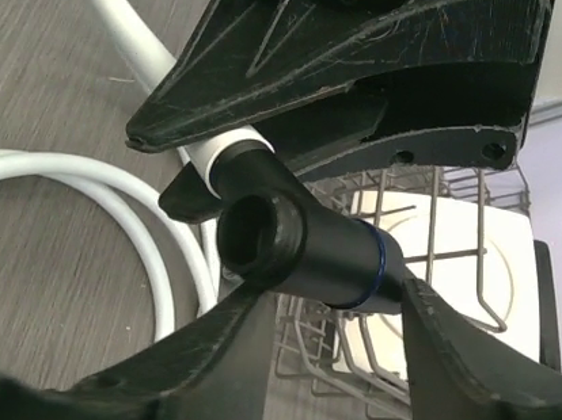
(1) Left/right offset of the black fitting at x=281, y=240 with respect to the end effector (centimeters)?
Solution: 1.0 cm left
